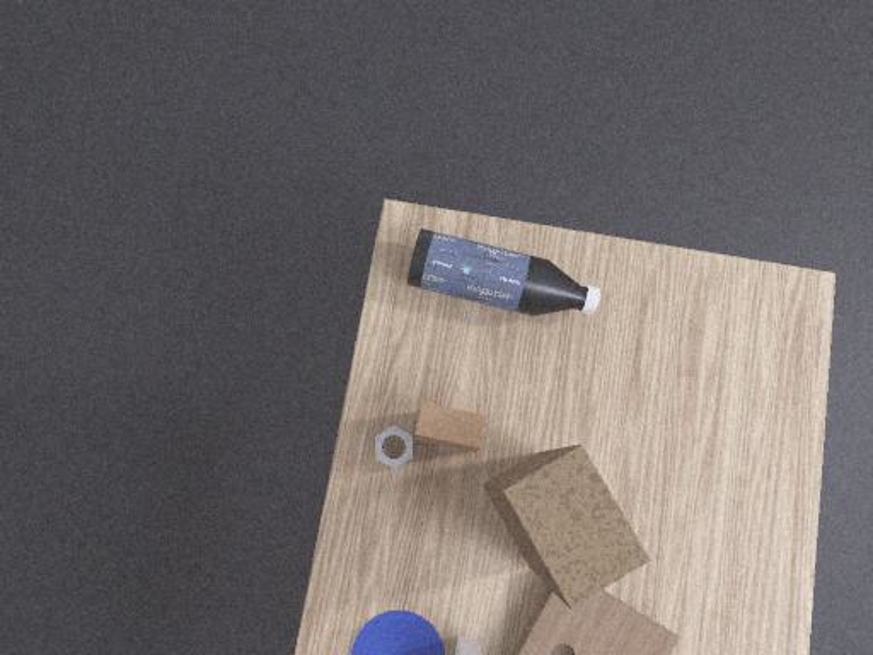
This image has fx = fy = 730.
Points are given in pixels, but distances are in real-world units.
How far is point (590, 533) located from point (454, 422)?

Around 19 cm.

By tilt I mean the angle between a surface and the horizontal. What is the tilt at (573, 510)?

Around 0 deg.

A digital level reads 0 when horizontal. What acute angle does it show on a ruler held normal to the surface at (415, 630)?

Around 90 deg.

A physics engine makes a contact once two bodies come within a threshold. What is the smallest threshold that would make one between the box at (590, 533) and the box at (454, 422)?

Around 3 cm.

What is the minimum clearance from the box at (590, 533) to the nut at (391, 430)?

Around 8 cm.

